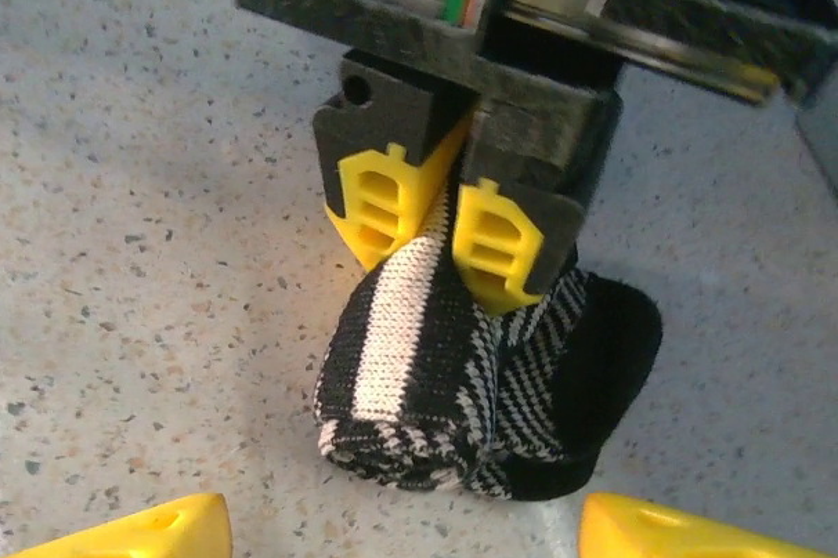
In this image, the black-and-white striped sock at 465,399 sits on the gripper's right.
